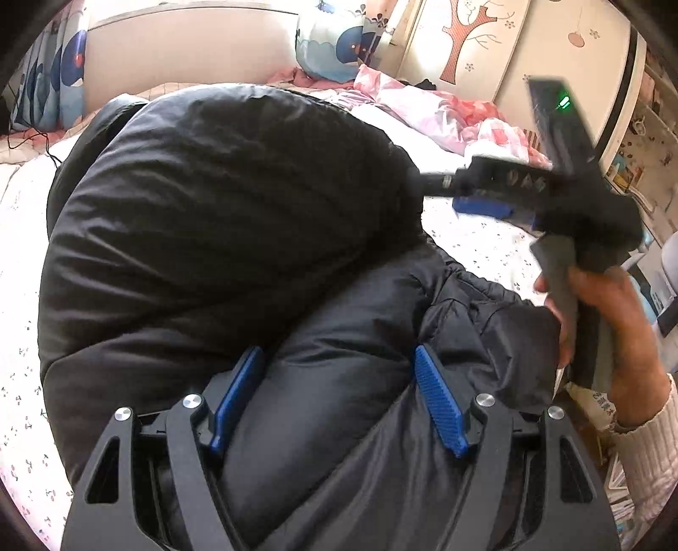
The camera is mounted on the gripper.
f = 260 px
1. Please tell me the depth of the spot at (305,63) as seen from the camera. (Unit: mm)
788
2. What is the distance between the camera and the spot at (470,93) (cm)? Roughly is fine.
95
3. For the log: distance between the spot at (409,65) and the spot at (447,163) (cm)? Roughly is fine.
103
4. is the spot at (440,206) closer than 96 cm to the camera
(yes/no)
Yes
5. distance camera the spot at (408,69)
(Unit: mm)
1094
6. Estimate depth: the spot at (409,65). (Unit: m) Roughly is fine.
1.07
